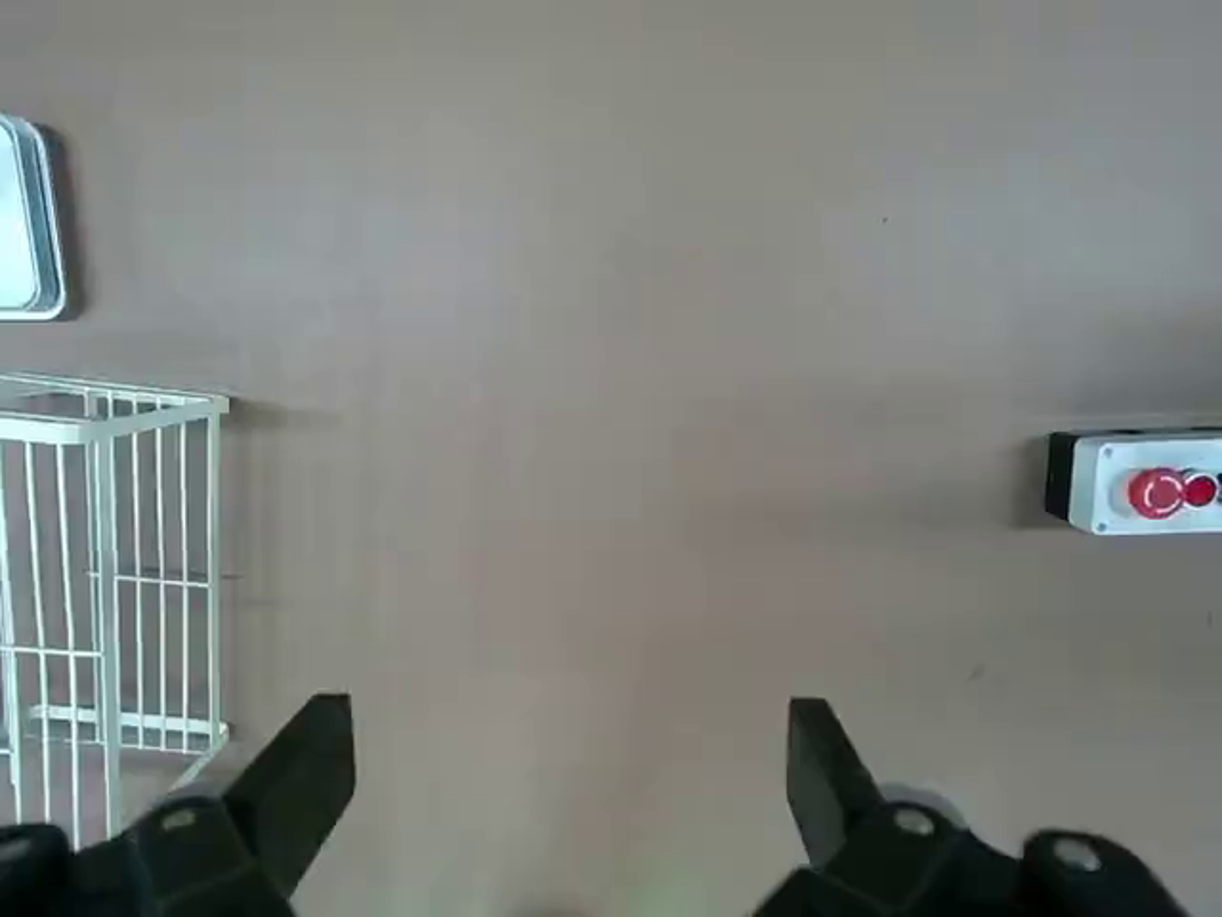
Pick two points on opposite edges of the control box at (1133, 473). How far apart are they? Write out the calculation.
True span: about 7.8 cm
Opposite edges: (1133, 430), (1133, 533)
Apparent span = 533 - 430 = 103 px
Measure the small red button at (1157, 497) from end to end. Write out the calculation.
True span: about 3.7 cm
Opposite edges: (1157, 469), (1157, 518)
Apparent span = 518 - 469 = 49 px
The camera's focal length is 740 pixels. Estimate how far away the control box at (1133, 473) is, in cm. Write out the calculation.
Distance from the camera = focal length * true span / apparent span = 740 * 7.8 / 103 = 56.0 cm
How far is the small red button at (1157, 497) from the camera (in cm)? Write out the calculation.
Distance from the camera = focal length * true span / apparent span = 740 * 3.7 / 49 = 55.9 cm
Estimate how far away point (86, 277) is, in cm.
58.9
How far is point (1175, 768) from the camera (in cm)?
66.5
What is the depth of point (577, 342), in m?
0.597
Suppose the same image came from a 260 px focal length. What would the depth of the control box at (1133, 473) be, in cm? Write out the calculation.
Distance from the camera = focal length * true span / apparent span = 260 * 7.8 / 103 = 19.7 cm
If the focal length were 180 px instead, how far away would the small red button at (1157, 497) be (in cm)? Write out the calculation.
Distance from the camera = focal length * true span / apparent span = 180 * 3.7 / 49 = 13.6 cm
